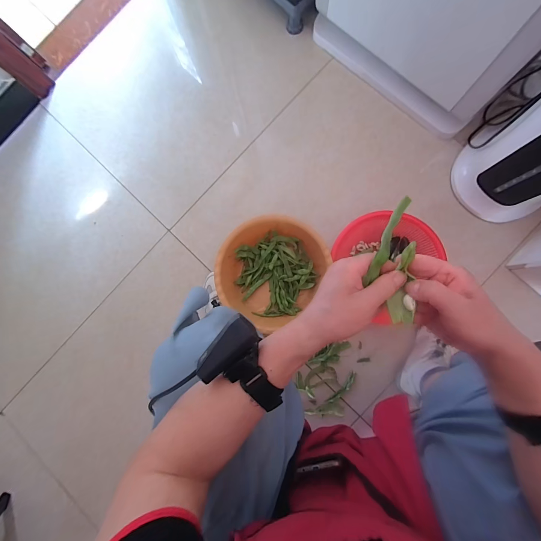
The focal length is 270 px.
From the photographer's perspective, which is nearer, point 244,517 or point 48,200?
point 244,517

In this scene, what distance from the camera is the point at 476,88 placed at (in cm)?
59.7

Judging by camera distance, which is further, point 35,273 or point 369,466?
point 35,273

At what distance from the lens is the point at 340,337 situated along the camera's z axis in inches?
10.46

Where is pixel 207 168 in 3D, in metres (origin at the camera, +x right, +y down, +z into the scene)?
(-0.197, -0.320, 0.840)

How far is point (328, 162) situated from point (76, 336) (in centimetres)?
91.5

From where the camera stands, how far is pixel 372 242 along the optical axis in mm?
787

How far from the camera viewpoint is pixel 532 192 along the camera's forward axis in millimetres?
617

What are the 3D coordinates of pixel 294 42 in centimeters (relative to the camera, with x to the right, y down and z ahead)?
(7.4, -71.0, 83.2)

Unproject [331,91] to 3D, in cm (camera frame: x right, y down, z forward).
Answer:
(18.9, -55.9, 83.1)

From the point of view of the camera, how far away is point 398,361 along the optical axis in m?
0.74

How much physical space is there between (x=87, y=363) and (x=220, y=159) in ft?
2.40

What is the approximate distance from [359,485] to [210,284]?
0.56m

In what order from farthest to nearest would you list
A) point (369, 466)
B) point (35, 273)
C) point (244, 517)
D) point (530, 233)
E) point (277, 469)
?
point (35, 273)
point (530, 233)
point (369, 466)
point (277, 469)
point (244, 517)

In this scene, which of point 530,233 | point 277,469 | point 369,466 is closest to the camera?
point 277,469

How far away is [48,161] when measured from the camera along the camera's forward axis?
0.87 metres

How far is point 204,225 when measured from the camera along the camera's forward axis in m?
0.83

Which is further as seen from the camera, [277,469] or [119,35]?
[119,35]

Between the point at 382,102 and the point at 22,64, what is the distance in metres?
1.06

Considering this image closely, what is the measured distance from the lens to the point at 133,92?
2.876 ft

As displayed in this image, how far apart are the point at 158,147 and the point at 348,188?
0.61m

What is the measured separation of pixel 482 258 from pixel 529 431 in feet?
2.12

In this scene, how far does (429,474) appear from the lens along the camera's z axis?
0.35m
